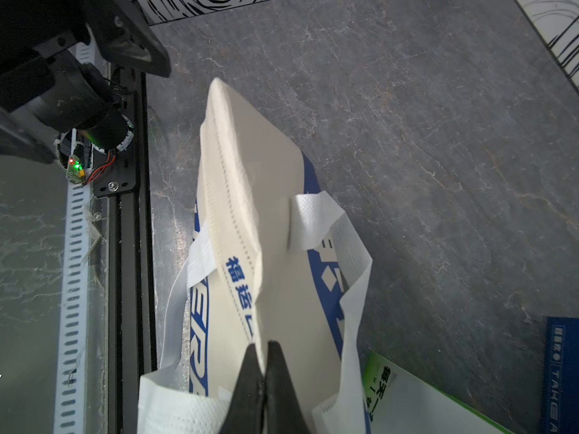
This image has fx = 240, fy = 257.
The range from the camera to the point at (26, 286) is 31.3 centimeters.
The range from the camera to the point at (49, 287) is 31.5 centimeters.
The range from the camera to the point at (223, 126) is 10.8 centimeters.
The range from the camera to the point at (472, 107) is 42.9 centimeters.
